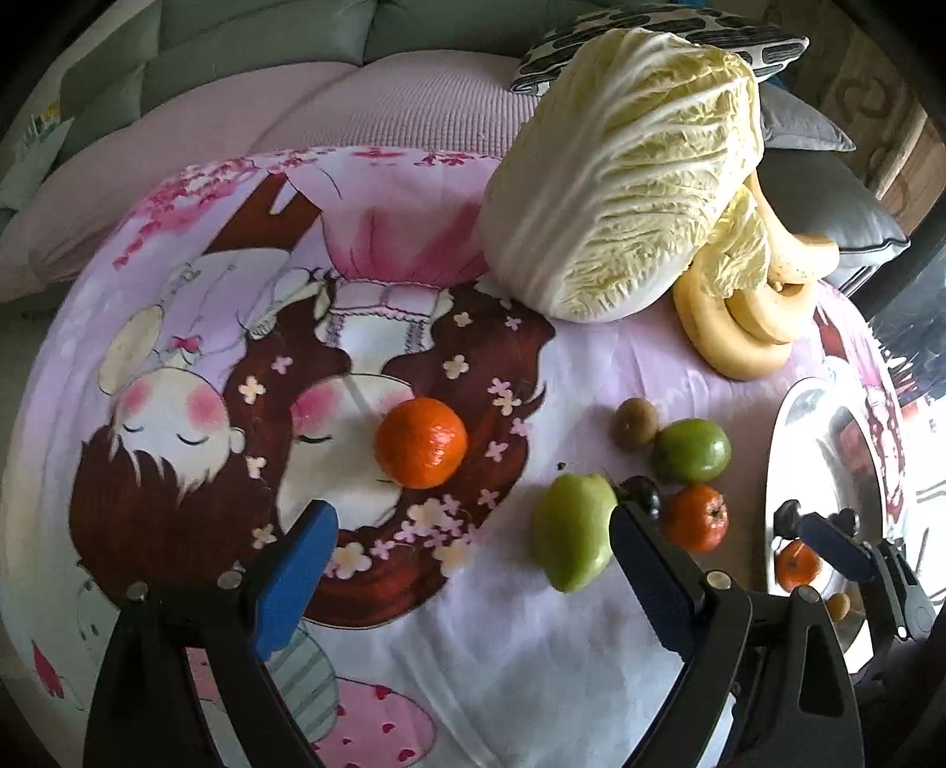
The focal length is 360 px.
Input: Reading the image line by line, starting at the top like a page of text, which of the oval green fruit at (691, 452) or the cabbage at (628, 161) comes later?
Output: The oval green fruit
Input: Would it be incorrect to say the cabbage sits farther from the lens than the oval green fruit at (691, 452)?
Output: Yes
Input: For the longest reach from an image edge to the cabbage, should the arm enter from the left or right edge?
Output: Left
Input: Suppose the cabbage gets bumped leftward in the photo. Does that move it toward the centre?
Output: Yes
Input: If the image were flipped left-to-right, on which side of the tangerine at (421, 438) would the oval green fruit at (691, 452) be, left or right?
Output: Left
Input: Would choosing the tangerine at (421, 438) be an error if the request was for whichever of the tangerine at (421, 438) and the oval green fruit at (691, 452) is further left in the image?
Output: No
